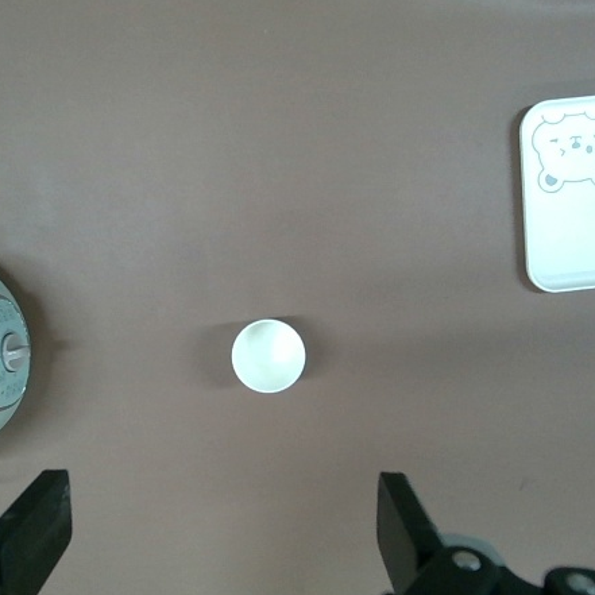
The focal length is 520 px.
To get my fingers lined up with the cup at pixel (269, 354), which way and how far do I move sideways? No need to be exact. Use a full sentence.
To line the gripper up with the cup at pixel (269, 354), it needs to move 2 cm right.
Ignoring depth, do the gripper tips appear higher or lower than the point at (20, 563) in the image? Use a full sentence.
The gripper tips are higher in the image.
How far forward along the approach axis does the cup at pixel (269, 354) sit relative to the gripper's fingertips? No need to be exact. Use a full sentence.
The gripper's remaining advance to be level with the cup at pixel (269, 354) is 39 cm.
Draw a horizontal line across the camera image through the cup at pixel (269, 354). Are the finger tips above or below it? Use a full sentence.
In the camera image, the finger tips are below the cup at pixel (269, 354).
